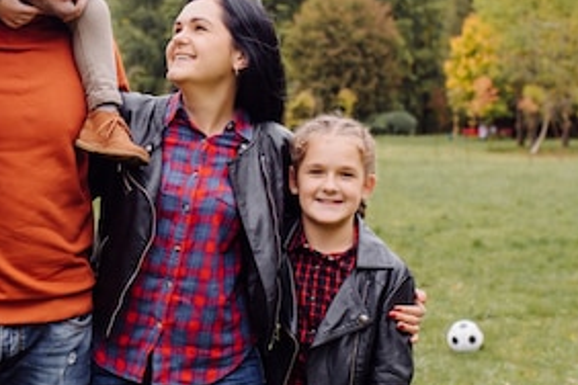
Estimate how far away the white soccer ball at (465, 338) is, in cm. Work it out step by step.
Opposite edges: (445, 336), (484, 336)
True size: about 29.1 cm
Size in the image = 484 - 445 = 39 px
Focal length: about 990 px
Distance from the camera = focal length * true size / size in the image = 990 * 29.1 / 39 = 738.7 cm
